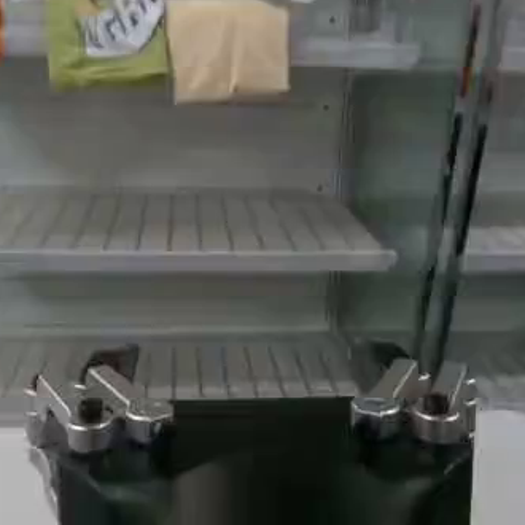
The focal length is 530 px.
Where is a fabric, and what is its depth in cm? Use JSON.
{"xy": [105, 32], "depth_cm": 81.6}
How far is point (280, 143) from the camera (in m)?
1.277
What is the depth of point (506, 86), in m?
1.281
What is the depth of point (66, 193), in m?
1.240
